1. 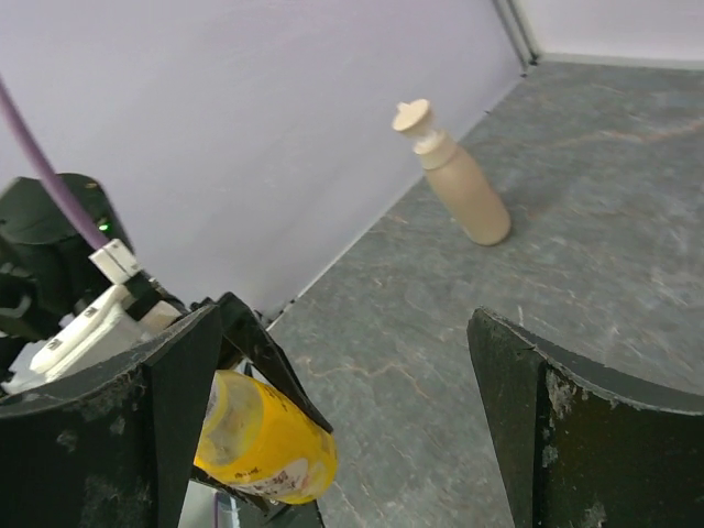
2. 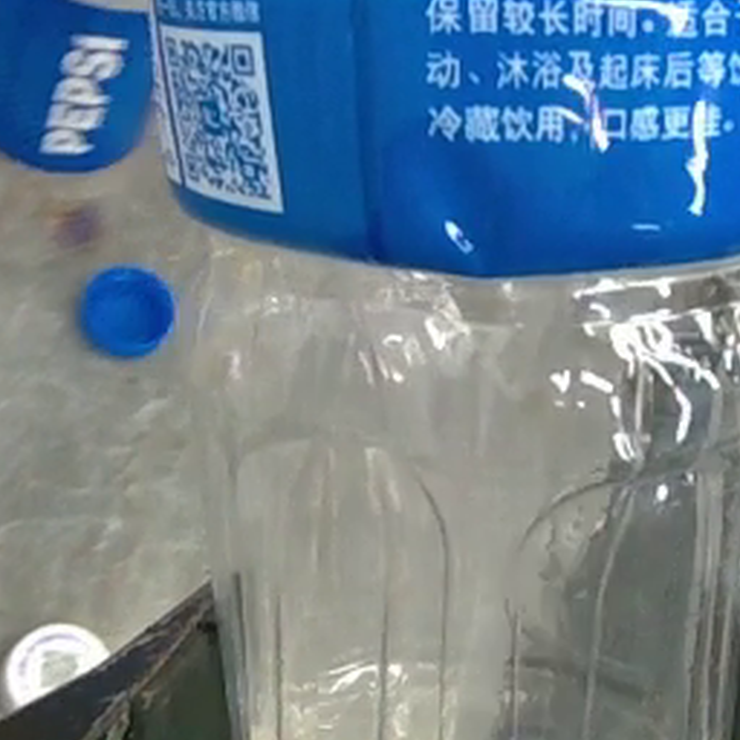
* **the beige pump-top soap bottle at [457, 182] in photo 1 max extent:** 21.8 centimetres
